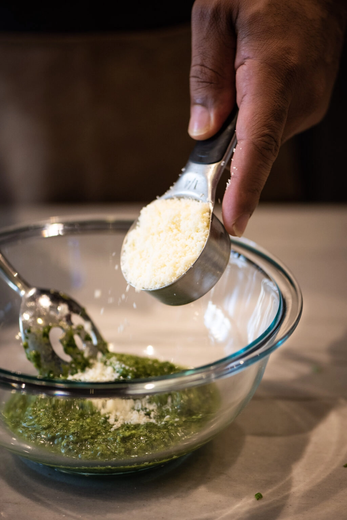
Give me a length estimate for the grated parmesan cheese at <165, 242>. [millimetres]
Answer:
55
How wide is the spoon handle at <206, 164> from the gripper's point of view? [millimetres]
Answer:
19
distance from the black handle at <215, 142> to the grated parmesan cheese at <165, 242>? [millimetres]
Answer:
60
